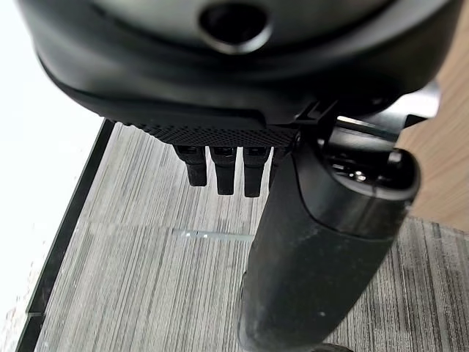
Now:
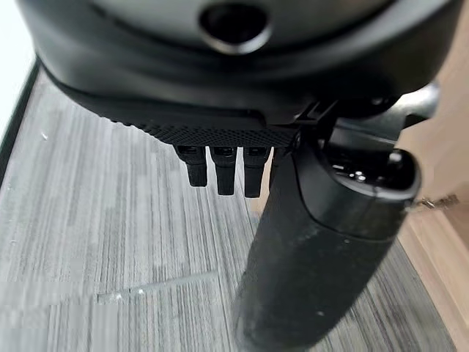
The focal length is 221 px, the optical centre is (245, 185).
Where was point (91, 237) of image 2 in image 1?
[176, 180]
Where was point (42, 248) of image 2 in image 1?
[139, 179]
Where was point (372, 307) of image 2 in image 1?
[437, 332]
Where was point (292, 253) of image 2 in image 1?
on the gripper
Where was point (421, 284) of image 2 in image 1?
out of view
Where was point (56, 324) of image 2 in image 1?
[140, 241]
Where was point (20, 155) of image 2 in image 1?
hidden
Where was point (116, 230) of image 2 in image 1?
hidden
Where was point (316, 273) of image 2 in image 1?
on the gripper
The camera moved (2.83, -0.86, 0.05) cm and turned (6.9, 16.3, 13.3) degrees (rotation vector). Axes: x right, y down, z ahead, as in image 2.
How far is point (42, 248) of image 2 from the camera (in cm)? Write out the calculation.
Same point in image 1: (139, 179)
Lens distortion: small
With the camera's turn undone = (139, 179) rotated by (-6.9, -16.3, -13.3) degrees = (50, 246)
Shift in x = 50 - 42 = 8 px, too small to triangulate
Depth by eye ~ 58.9 cm
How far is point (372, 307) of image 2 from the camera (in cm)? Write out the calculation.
Same point in image 1: (437, 332)
Lens distortion: small
With the camera's turn undone = (437, 332) rotated by (-6.9, -16.3, -13.3) degrees = (381, 302)
Shift in x = 381 - 372 = 9 px, too small to triangulate
Depth by eye ~ 52.7 cm
